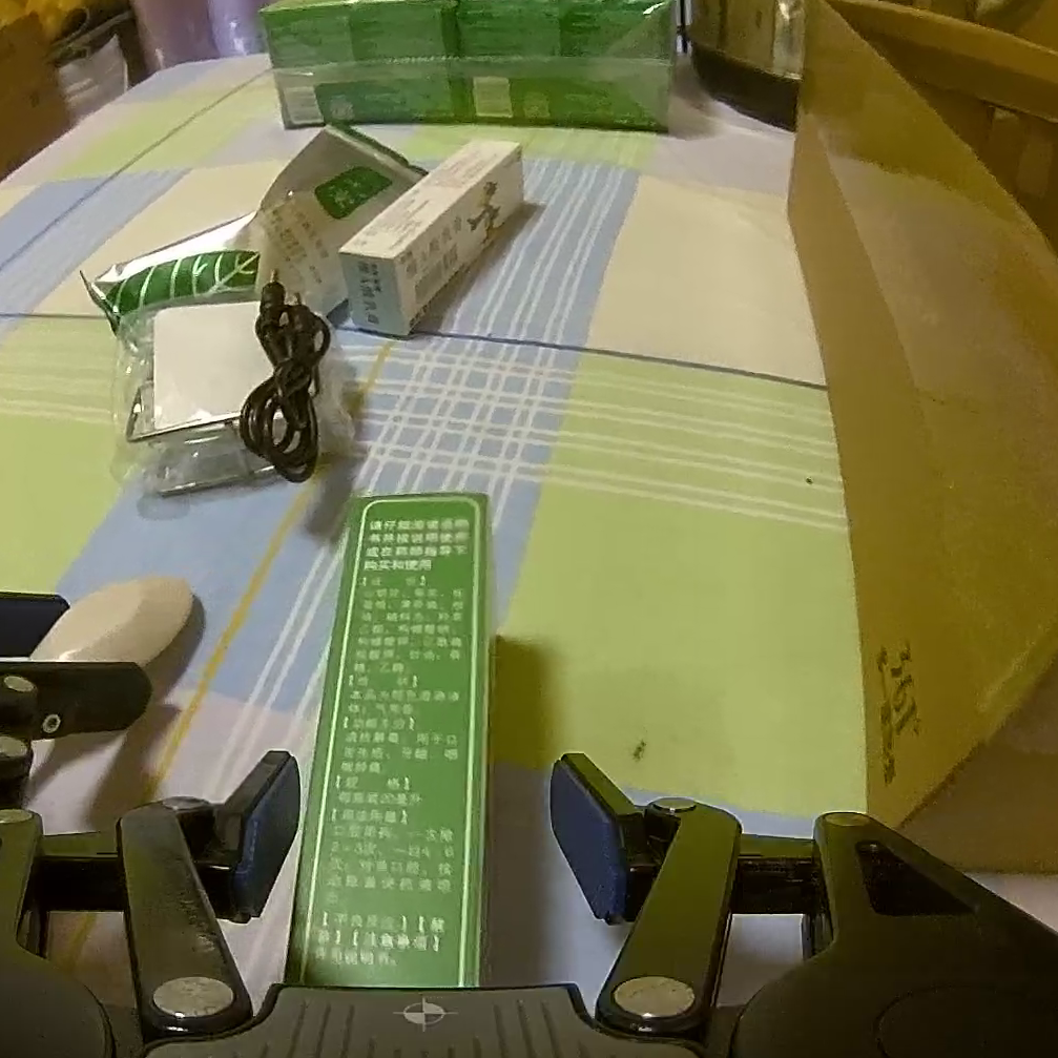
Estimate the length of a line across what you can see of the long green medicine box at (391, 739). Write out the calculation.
Physical size ≈ 2.9 cm
Edge pixels: (311, 735), (487, 745)
Size in the image = sqrt((487 - 311)^2 + (745 - 735)^2) = 176 px
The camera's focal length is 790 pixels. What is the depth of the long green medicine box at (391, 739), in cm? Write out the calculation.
Depth = focal length * physical size / size in the image = 790 * 2.9 / 176 = 13.0 cm
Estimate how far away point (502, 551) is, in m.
0.237
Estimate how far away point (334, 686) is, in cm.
13.6
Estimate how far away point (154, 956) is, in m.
0.062
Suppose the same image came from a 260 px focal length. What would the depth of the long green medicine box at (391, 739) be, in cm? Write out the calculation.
Depth = focal length * physical size / size in the image = 260 * 2.9 / 176 = 4.3 cm
